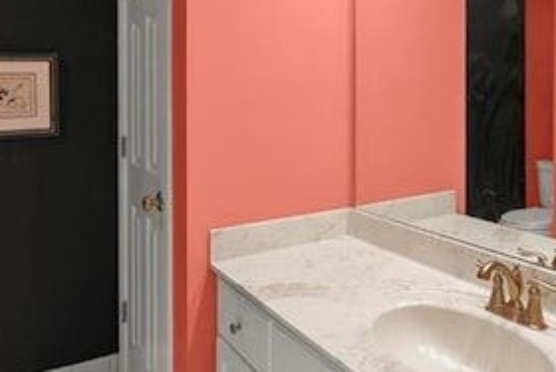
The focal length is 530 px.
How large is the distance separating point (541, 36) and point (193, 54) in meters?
1.07

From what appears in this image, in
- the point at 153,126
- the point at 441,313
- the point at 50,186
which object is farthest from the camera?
the point at 50,186

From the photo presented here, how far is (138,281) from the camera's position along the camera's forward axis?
2466mm

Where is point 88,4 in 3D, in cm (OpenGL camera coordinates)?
(-87, 86, -245)

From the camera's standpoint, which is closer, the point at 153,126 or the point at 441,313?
the point at 441,313

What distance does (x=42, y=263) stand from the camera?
8.51ft

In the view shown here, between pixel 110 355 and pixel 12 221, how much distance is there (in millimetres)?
794

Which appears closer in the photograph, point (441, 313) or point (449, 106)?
point (441, 313)

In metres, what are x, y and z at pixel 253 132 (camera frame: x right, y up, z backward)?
(-0.08, 0.20, -1.83)

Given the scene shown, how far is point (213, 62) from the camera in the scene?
172 cm

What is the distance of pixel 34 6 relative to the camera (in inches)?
93.3

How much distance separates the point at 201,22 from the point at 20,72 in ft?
3.66

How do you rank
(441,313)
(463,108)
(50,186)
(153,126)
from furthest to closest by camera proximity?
(50,186), (153,126), (463,108), (441,313)

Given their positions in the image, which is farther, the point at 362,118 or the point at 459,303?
the point at 362,118

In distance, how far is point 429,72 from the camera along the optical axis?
184cm

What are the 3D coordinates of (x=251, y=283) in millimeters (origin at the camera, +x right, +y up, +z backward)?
(-66, -270, -1631)

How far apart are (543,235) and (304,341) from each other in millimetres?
710

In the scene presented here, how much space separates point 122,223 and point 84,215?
17 cm

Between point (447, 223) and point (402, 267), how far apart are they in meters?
0.23

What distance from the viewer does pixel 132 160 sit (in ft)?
8.12

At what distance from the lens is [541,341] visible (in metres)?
1.20

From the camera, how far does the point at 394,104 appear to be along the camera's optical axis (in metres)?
1.93

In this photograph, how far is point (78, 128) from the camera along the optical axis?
2.54 m
